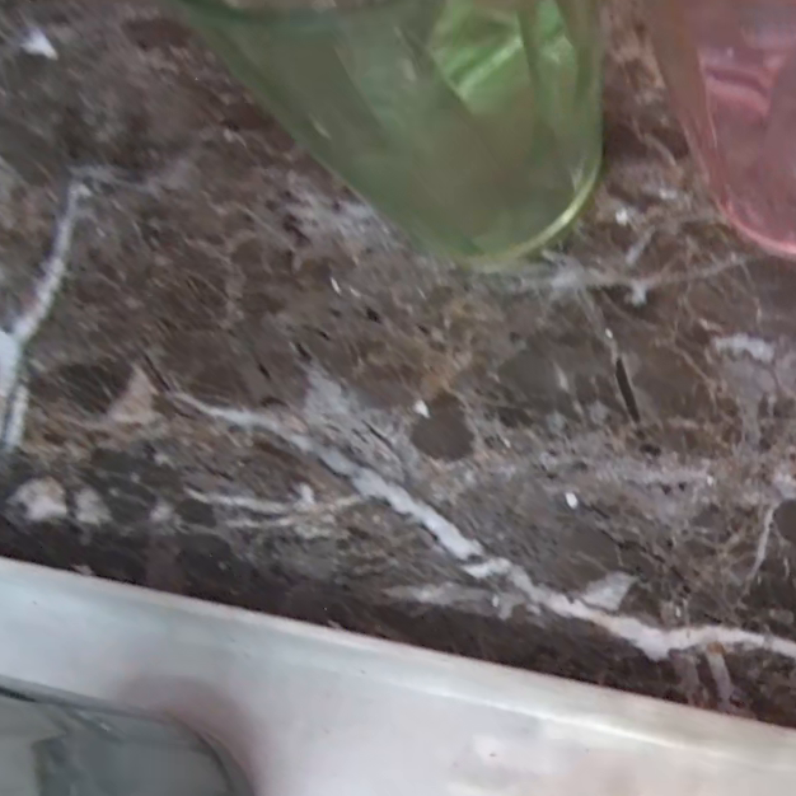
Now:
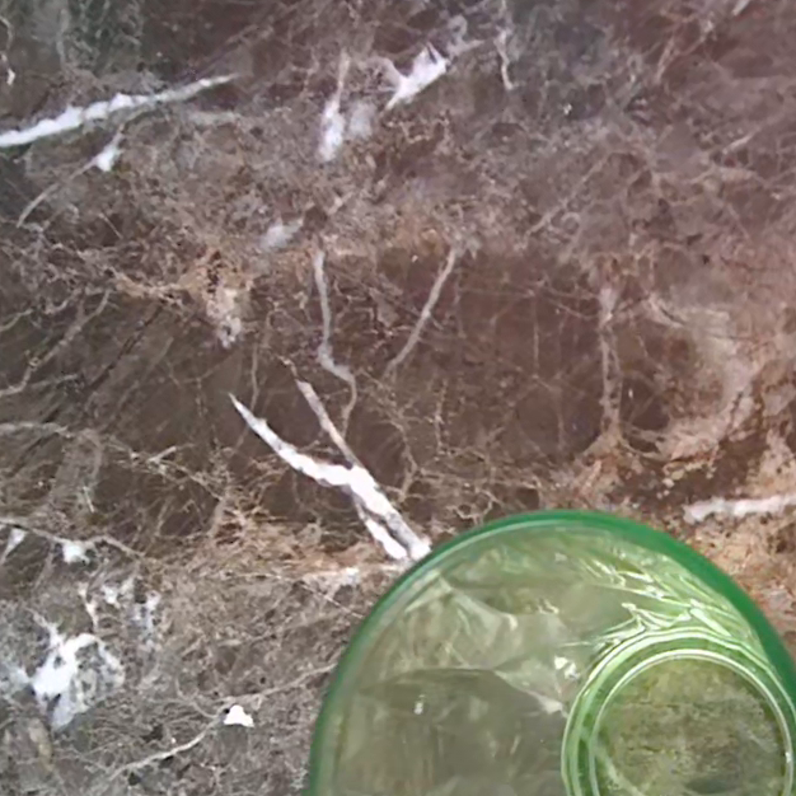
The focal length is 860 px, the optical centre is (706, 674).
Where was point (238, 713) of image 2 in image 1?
[42, 42]
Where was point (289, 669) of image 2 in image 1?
[107, 9]
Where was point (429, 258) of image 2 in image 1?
out of view
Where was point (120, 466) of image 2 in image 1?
out of view
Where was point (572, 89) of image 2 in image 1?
out of view
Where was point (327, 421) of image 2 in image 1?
out of view
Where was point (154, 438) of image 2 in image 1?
out of view
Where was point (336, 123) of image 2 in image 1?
out of view
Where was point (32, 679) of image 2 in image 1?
out of view
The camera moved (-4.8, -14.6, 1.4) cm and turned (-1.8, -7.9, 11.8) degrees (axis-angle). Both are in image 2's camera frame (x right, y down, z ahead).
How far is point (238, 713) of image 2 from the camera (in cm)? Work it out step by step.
Match in image 1: (42, 42)
Lens distortion: small, but non-square pixels can throw off triangulation
Estimated depth ≈ 24.7 cm
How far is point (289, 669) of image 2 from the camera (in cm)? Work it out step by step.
Match in image 1: (107, 9)
Lens distortion: small, but non-square pixels can throw off triangulation
Estimated depth ≈ 24.3 cm
